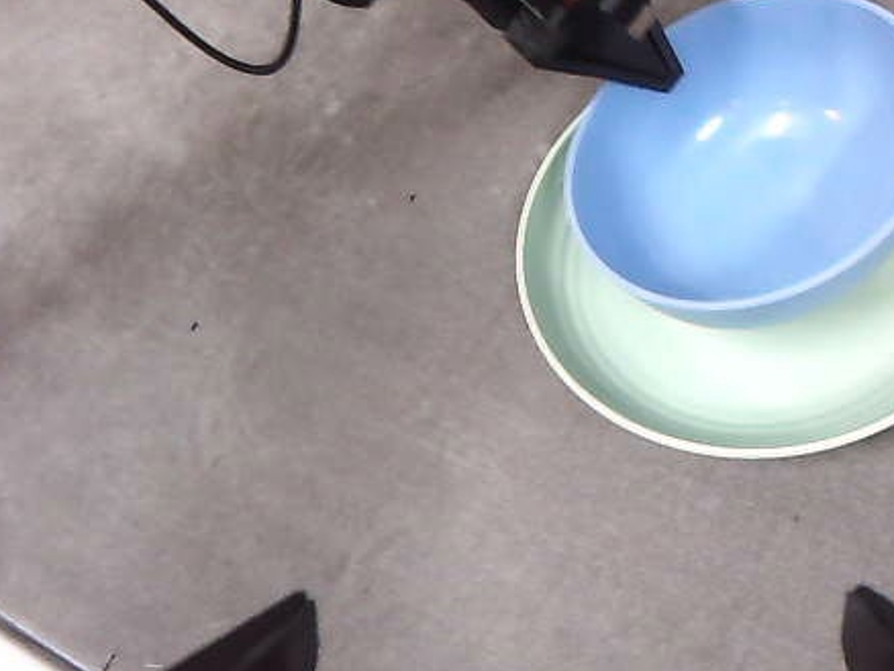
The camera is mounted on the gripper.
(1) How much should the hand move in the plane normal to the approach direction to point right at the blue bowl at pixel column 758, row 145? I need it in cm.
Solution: 8 right, 3 up
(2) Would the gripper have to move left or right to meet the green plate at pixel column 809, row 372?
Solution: right
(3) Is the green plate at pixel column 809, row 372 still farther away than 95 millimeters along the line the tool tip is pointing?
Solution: yes
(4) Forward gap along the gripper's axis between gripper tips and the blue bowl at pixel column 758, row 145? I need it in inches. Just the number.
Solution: 12
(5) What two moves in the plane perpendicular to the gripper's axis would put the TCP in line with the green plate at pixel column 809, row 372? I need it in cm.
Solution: 9 right, 5 down
